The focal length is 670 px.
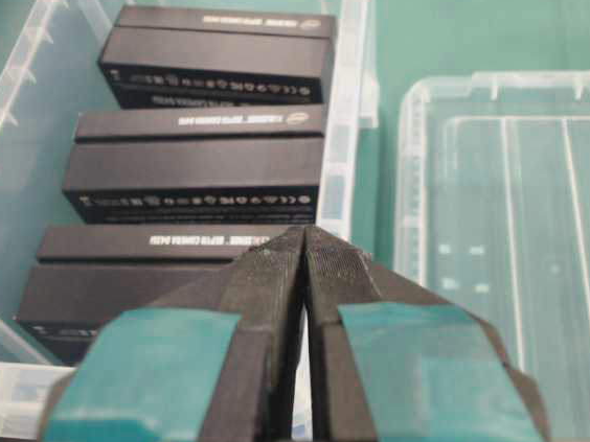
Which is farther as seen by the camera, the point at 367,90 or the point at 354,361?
the point at 367,90

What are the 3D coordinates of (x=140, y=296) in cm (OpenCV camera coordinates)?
(-7.8, 3.8, 33.7)

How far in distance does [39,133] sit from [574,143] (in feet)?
1.22

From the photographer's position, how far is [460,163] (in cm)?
49.3

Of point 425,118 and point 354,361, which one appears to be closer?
point 354,361

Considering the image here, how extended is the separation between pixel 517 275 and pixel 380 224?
3.88 inches

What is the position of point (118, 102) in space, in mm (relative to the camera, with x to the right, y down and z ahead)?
(-119, -80, 447)

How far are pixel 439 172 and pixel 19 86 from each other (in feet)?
0.95

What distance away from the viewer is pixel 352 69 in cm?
33.7

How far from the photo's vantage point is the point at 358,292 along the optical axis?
0.338 feet

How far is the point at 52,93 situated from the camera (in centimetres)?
38.6

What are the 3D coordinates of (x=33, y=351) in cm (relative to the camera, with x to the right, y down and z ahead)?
(-14.3, 7.2, 36.4)

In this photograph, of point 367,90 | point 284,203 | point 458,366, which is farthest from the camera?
point 367,90

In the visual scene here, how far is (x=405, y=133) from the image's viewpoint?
1.643ft

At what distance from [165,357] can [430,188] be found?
0.43 m

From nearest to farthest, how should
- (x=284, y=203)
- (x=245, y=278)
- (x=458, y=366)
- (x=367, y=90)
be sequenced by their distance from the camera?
(x=458, y=366) < (x=245, y=278) < (x=284, y=203) < (x=367, y=90)

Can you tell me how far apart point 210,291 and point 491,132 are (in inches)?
17.39

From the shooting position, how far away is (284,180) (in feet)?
1.17

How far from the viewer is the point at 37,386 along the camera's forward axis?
0.28 meters

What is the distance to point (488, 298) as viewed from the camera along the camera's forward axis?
434 millimetres

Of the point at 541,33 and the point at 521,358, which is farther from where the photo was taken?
the point at 541,33

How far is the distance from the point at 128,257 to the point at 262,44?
6.27 inches

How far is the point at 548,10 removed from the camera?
1.878ft
